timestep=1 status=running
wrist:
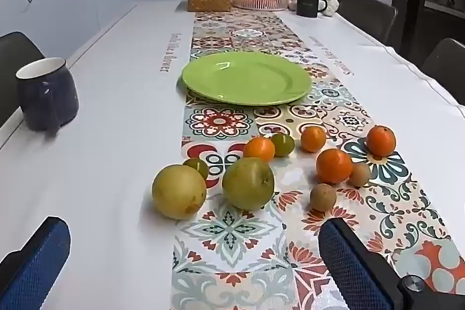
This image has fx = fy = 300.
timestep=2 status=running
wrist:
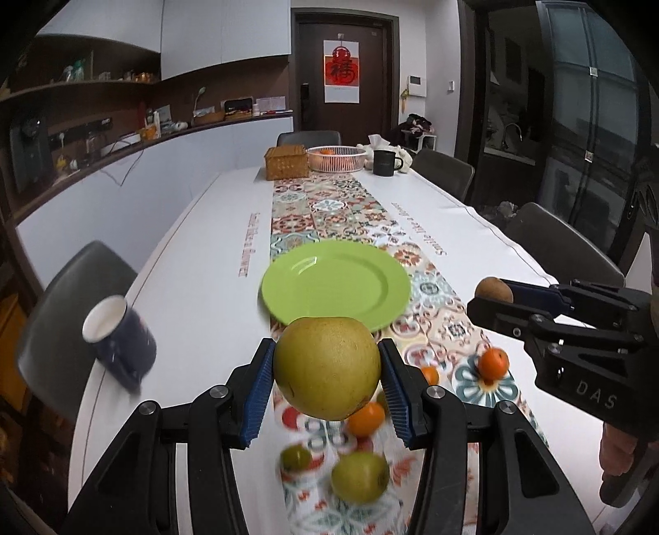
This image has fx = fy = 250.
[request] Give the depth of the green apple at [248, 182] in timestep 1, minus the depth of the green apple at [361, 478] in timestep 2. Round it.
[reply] 0.11 meters
